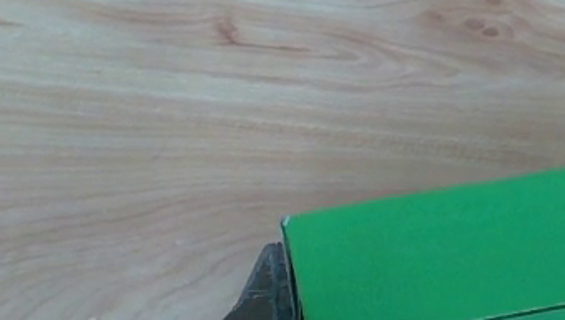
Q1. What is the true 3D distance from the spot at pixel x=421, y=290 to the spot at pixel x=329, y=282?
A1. About 1.3 centimetres apart.

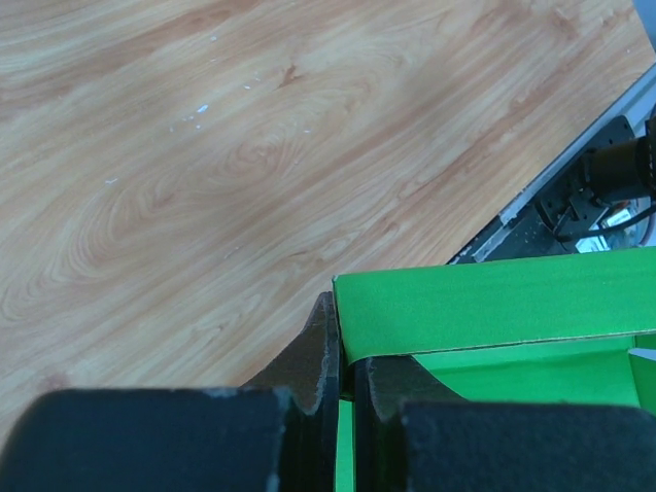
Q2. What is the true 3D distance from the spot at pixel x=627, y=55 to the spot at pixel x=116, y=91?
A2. About 59.7 centimetres apart.

